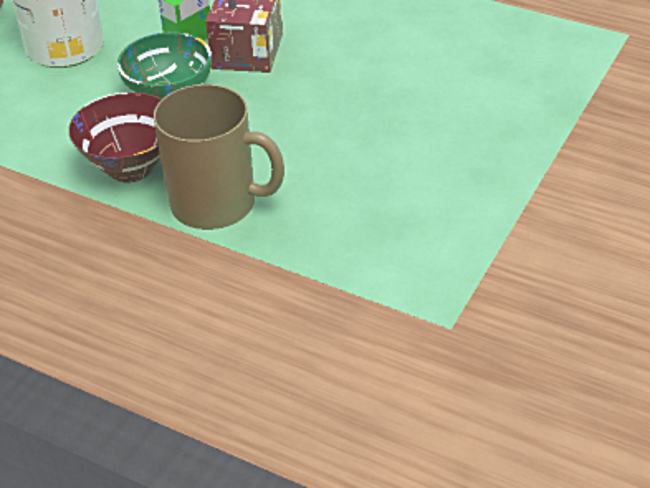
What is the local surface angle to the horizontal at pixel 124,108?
65 degrees
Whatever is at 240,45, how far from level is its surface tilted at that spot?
90 degrees
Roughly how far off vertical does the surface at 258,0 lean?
90 degrees
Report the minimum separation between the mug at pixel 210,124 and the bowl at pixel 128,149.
0.005 m
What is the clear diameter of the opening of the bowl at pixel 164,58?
0.078 m
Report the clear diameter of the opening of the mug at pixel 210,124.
0.068 m
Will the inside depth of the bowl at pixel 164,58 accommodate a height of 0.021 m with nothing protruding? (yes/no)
yes
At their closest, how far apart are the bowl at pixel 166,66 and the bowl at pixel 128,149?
0.028 m
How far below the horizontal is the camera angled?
44 degrees
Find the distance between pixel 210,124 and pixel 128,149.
0.094 m
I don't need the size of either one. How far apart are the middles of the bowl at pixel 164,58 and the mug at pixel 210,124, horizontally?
0.160 m
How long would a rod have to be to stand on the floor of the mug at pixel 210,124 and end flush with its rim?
0.085 m
